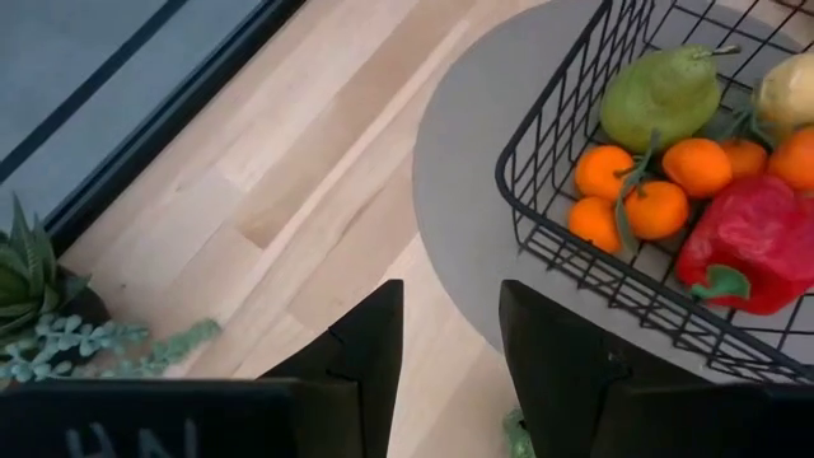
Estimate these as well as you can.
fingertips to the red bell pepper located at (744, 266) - 245 mm
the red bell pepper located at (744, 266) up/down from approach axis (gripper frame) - Down 51 mm
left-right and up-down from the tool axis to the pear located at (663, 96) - Right 162 mm / up 48 mm
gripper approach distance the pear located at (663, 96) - 198 mm
